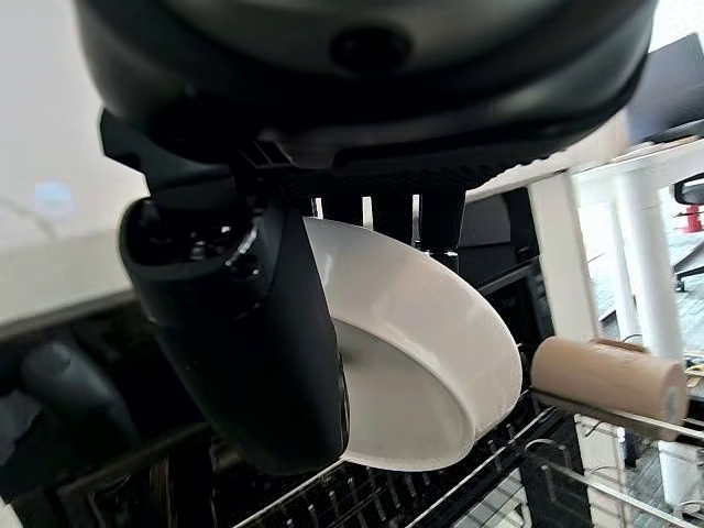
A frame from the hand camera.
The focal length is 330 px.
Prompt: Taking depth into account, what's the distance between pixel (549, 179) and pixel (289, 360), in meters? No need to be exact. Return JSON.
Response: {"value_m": 0.49}

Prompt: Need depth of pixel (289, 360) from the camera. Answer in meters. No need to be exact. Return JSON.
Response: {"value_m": 0.07}

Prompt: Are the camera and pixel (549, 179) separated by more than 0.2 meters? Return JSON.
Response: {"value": true}

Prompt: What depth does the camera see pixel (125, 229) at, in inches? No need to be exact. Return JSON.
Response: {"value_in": 2}

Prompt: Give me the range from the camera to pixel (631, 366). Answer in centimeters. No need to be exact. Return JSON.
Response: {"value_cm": 29}

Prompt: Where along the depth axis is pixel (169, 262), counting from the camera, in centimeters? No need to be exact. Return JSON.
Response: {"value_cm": 6}

